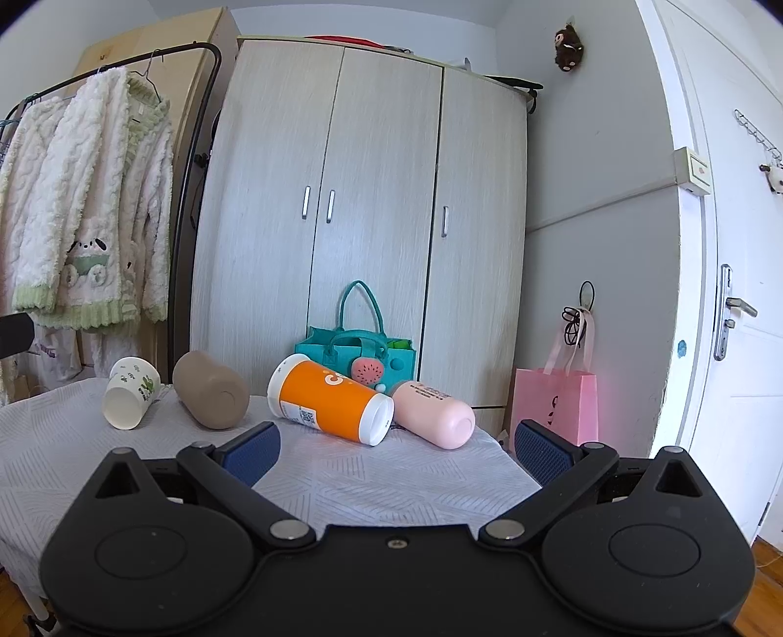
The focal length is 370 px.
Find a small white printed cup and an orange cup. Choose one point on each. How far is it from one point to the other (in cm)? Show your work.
Small white printed cup: at (134, 381), depth ≈ 33.1 cm
Orange cup: at (308, 394), depth ≈ 40.5 cm
Difference across the image ≈ 19.4 cm
Depth difference = 40.5 - 33.1 = 7.4 cm
Straight-line distance = sqrt(difference across the image^2 + depth difference^2) = sqrt(19.4^2 + 7.4^2) = 20.8 cm
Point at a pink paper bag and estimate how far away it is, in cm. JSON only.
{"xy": [561, 399], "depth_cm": 85.2}
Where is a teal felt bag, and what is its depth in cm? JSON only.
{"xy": [333, 348], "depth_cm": 82.1}
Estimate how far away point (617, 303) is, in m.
0.76
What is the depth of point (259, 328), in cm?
99.5
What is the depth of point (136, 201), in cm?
71.2
